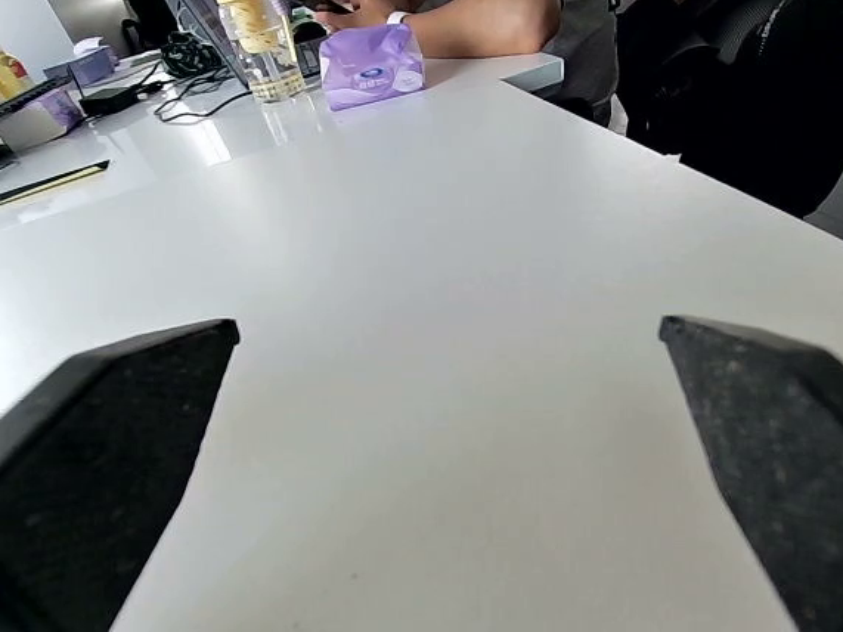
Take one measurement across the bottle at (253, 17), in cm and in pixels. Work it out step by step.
Real span ≈ 8.3 cm
Opposite edges: (226, 29), (286, 4)
Apparent span = sqrt((286 - 226)^2 + (29 - 4)^2) = 65 px
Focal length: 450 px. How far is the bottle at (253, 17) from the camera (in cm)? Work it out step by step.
Distance = focal length * real span / apparent span = 450 * 8.3 / 65 = 57.5 cm
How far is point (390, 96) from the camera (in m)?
0.539
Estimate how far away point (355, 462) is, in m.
0.168
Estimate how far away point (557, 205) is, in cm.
28.6
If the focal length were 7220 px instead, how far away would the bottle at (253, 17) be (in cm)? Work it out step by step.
Distance = focal length * real span / apparent span = 7220 * 8.3 / 65 = 921.9 cm
